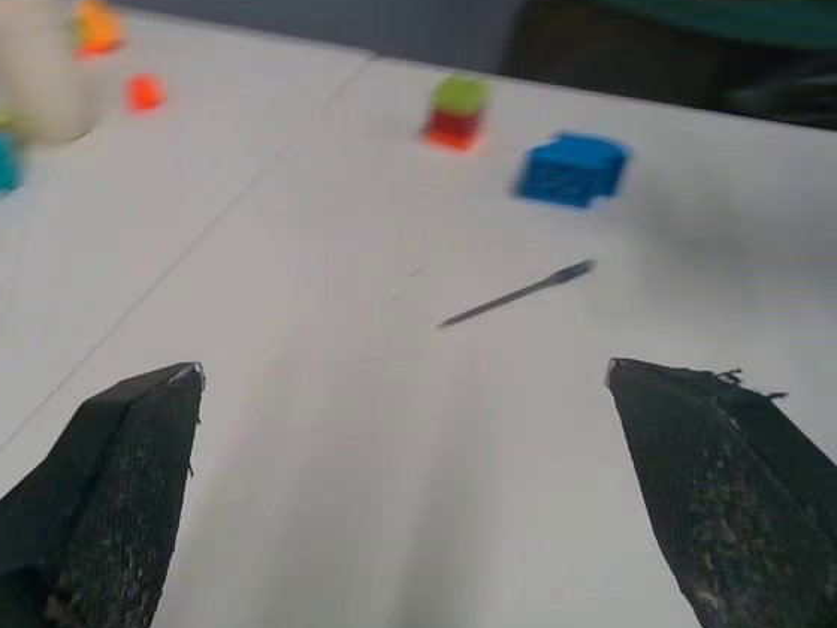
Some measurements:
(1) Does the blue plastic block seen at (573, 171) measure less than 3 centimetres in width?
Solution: no
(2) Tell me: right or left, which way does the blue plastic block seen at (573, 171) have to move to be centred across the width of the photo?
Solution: left
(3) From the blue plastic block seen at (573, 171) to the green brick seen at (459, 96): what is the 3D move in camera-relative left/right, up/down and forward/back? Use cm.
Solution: left 5.9 centimetres / up 6.8 centimetres / forward 5.7 centimetres
